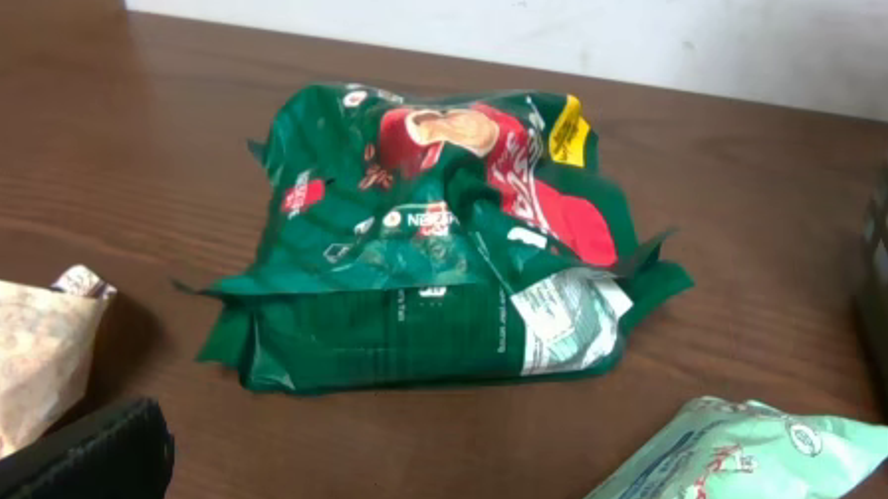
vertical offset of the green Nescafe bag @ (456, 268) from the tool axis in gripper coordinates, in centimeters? Down by 7.2 centimeters.
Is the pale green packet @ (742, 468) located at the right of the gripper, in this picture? Yes.
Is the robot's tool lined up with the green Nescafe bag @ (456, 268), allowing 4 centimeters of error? No.
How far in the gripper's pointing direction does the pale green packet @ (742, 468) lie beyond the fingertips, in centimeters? 8.4 centimeters.
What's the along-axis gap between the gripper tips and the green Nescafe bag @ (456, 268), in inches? 6.5 inches.
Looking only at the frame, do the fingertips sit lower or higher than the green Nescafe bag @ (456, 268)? Lower.
